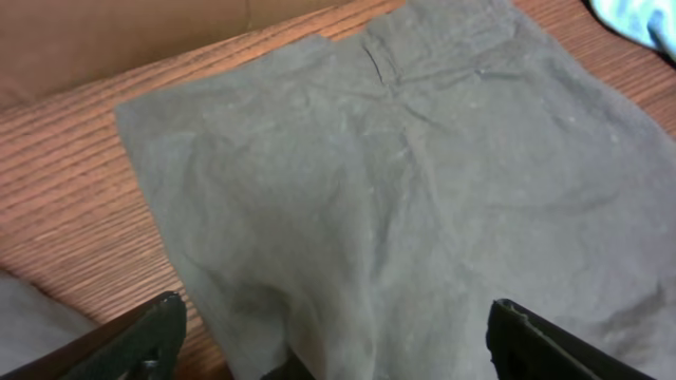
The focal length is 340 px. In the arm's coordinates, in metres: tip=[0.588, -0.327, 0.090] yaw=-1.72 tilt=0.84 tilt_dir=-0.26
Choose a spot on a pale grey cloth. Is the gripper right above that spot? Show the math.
Pale grey cloth: at (40, 323)
Spot straight below the gripper: (315, 318)
Gap right in the picture ≈ -0.132 m
Gap up in the picture ≈ -0.004 m
Picture right, in the arm's axes = (cos(yaw), sin(yaw)) = (cos(-1.72), sin(-1.72)) = (-0.149, -0.989)
Picture up, in the arm's axes = (-sin(yaw), cos(yaw)) = (0.989, -0.149)
Move = gap right × picture right + gap up × picture up = -0.132 × (-0.149, -0.989) + (-0.004) × (0.989, -0.149) = (0.016, 0.131) m
Goal = tip + move = (0.588, -0.327) + (0.016, 0.131) = (0.604, -0.196) m
Length of the move = √(0.016² + 0.131²) = 0.132 m
Lined up (within 0.02 m)? 0.132 ≥ 0.02, so no
